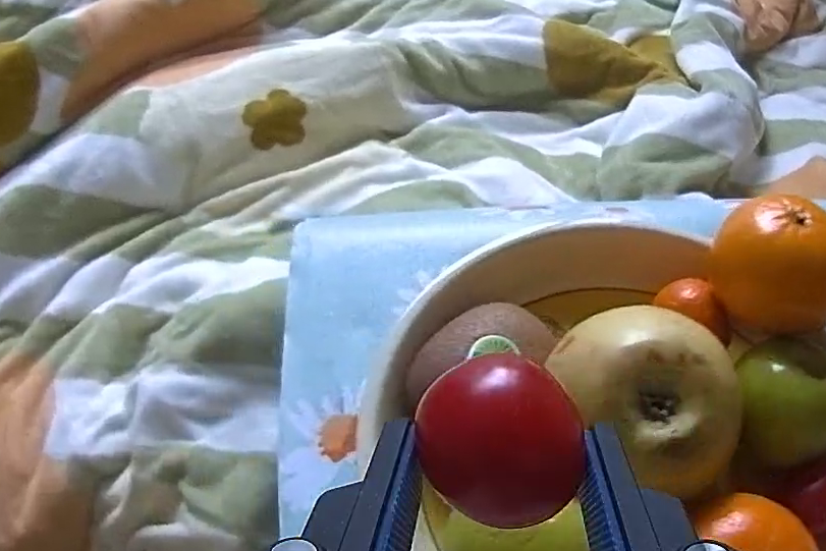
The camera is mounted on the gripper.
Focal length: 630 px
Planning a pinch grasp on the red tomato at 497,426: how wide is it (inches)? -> 1.1 in
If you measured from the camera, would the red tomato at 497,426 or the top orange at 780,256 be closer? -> The red tomato
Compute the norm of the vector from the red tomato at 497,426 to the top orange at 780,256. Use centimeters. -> 14.5 cm
